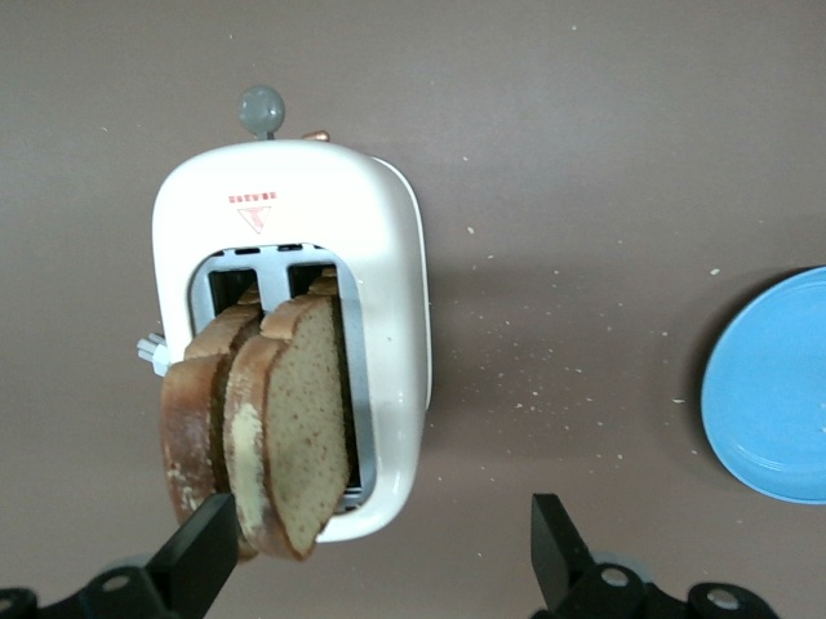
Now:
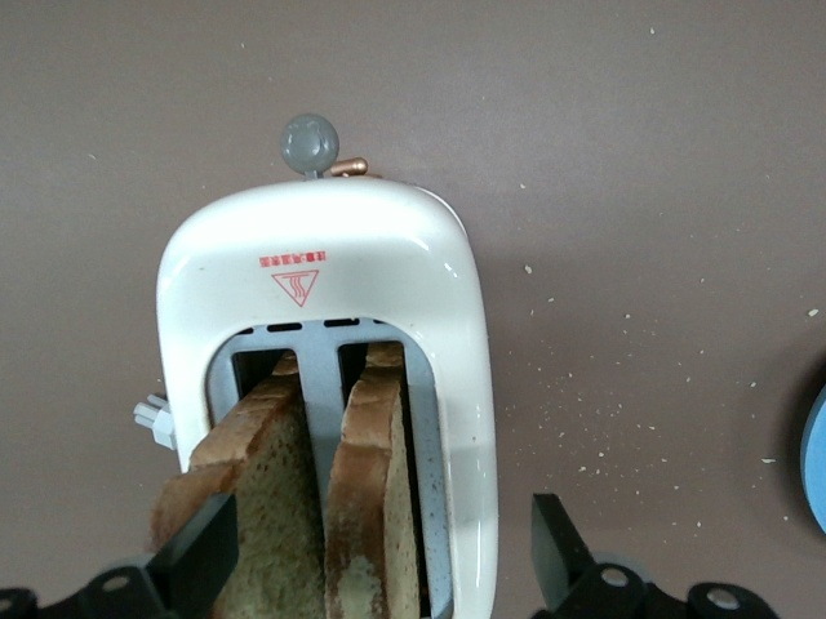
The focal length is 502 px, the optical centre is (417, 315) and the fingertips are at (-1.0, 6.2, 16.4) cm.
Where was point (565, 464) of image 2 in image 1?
[504, 401]
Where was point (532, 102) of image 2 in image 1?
[473, 87]
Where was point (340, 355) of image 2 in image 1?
[289, 273]
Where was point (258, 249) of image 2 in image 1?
[227, 190]
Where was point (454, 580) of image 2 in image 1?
[377, 460]
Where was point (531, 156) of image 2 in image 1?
[472, 133]
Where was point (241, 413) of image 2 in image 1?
[218, 325]
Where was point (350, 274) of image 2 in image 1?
[294, 208]
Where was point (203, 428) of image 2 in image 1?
[188, 336]
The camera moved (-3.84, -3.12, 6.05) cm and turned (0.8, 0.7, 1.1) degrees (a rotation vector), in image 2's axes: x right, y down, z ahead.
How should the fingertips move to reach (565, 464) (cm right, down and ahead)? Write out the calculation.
In image 1: (504, 401)
Lens distortion: small
Corrected for the turn = (504, 401) rotated by (-0.8, -0.7, -1.1) degrees = (500, 406)
Shift in x = 500 − 565 = -65 px
Pixels from centre = 500 − 417 = 83 px
Depth = (focal length × move right − pixels from centre × move ahead) ÷ shift = (502 × (-3.84) − 83 × 6.05) ÷ (-65) = (-1927.68 − 502.15) ÷ (-65) = -2429.83 ÷ (-65) = 37.4 cm
Right of the camera = (x − centre x) × depth ÷ focal length = (565 − 417) × 37.4 ÷ 502 = 11.0 cm
Down from the camera = (y − centre y) × depth ÷ focal length = (464 − 315) × 37.4 ÷ 502 = 11.1 cm
From the fingertips = (right, down, depth) − fingertips = (11.0, 11.1, 37.4) − (-1.0, 6.2, 16.4) = (12.0, 4.9, 21.0) cm
Between the fingers? no
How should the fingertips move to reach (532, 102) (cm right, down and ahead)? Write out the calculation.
In image 1: (473, 87)
Lens distortion: small
Corrected for the turn = (473, 87) rotated by (-0.8, -0.7, -1.1) degrees = (462, 95)
Shift in x = 462 − 532 = -70 px
Pixels from centre = 462 − 417 = 45 px
Depth = (focal length × move right − pixels from centre × move ahead) ÷ shift = (502 × (-3.84) − 45 × 6.05) ÷ (-70) = (-1927.68 − 272.25) ÷ (-70) = -2199.93 ÷ (-70) = 31.4 cm
Right of the camera = (x − centre x) × depth ÷ focal length = (532 − 417) × 31.4 ÷ 502 = 7.2 cm
Down from the camera = (y − centre y) × depth ÷ focal length = (102 − 315) × 31.4 ÷ 502 = -13.3 cm
From the fingertips = (right, down, depth) − fingertips = (7.2, -13.3, 31.4) − (-1.0, 6.2, 16.4) = (8.2, -19.5, 15.0) cm
Between the fingers? no
